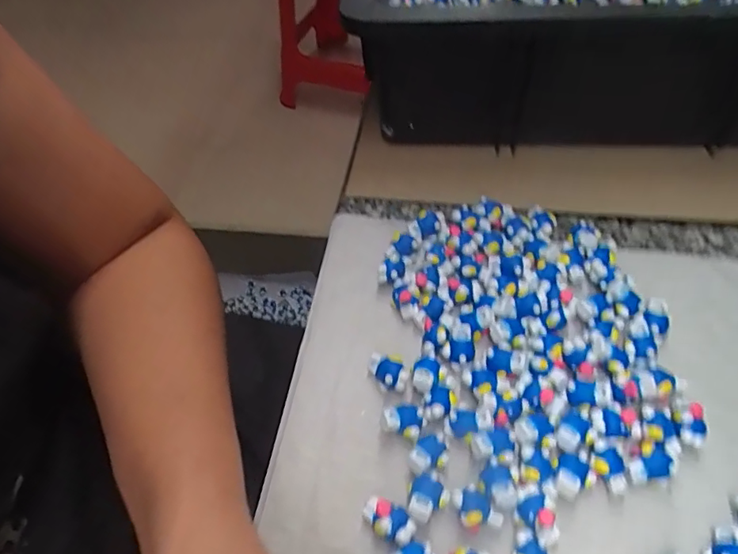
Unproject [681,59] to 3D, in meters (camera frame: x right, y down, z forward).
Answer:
(0.161, -0.112, 0.273)

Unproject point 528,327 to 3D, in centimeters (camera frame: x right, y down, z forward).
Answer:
(8.0, 2.5, 26.5)

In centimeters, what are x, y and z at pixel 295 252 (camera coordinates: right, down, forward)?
(-15.9, -5.2, 114.9)

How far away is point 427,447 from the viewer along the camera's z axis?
22.7 cm

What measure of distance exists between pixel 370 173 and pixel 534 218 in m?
0.139

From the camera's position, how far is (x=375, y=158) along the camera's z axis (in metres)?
0.382

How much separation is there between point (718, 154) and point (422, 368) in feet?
0.784

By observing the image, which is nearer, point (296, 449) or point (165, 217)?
point (296, 449)

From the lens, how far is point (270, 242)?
1164mm

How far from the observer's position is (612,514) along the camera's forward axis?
217 millimetres

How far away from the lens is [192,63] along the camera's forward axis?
1.730 meters

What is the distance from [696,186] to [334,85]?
1.321 m

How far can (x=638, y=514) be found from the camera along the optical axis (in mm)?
217

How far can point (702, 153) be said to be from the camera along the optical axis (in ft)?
1.084

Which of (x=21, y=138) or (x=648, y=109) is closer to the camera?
(x=21, y=138)

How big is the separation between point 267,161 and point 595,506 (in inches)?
66.72

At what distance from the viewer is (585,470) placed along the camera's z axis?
0.221 metres

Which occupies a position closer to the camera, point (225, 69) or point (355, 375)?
point (355, 375)

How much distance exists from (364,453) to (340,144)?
1479 millimetres

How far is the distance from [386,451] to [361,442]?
1.3 cm

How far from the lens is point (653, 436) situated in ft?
0.746

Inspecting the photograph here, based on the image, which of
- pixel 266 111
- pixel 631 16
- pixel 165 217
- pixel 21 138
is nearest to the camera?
pixel 21 138

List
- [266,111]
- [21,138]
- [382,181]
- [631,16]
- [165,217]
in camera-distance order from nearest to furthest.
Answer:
[21,138]
[631,16]
[165,217]
[382,181]
[266,111]
